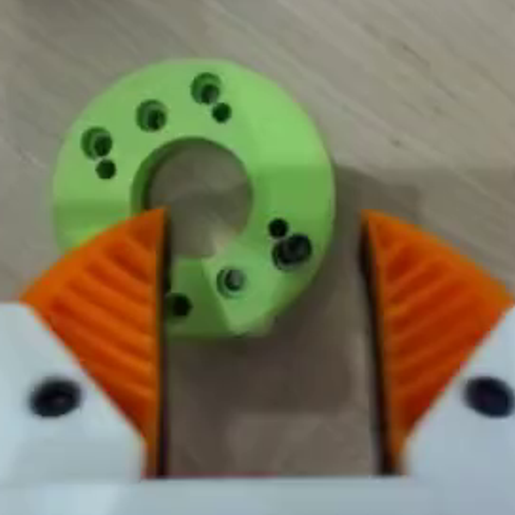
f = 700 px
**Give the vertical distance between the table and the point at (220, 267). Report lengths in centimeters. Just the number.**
2.0

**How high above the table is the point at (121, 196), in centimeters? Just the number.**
2.0

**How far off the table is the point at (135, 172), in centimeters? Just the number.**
2.0

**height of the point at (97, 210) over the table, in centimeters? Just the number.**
2.0

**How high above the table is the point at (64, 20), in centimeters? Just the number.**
0.0

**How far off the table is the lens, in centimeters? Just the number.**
23.3

